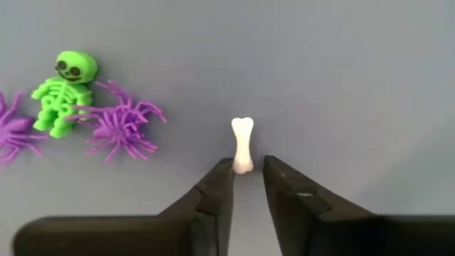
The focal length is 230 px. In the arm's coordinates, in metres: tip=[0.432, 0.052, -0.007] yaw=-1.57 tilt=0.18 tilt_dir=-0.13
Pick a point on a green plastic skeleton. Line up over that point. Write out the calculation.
Green plastic skeleton: at (62, 92)
Going straight down, the gripper lands at: (250, 167)
Gap right in the picture ≈ -0.072 m
Gap up in the picture ≈ 0.035 m
Picture right, in the arm's axes = (cos(yaw), sin(yaw)) = (cos(-1.57), sin(-1.57)) = (0.001, -1.000)
Picture up, in the arm's axes = (-sin(yaw), cos(yaw)) = (1.000, 0.001)
Move = gap right × picture right + gap up × picture up = -0.072 × (0.001, -1.000) + 0.035 × (1.000, 0.001) = (0.035, 0.072) m
New position = tip + move = (0.432, 0.052) + (0.035, 0.072) = (0.467, 0.124) m
Length of the move = √(0.035² + 0.072²) = 0.080 m
Already lined up (within 0.02 m)? 0.080 ≥ 0.02, so no
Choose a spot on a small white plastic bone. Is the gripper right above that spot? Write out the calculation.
Small white plastic bone: at (242, 144)
Going straight down, the gripper lands at: (250, 167)
Gap right in the picture ≈ -0.005 m
Gap up in the picture ≈ 0.013 m
Picture right, in the arm's axes = (cos(yaw), sin(yaw)) = (cos(-1.57), sin(-1.57)) = (0.001, -1.000)
Picture up, in the arm's axes = (-sin(yaw), cos(yaw)) = (1.000, 0.001)
Move = gap right × picture right + gap up × picture up = -0.005 × (0.001, -1.000) + 0.013 × (1.000, 0.001) = (0.013, 0.005) m
New position = tip + move = (0.432, 0.052) + (0.013, 0.005) = (0.445, 0.057) m
Length of the move = √(0.013² + 0.005²) = 0.014 m
Lined up (within 0.02 m)? 0.014 < 0.02, so yes
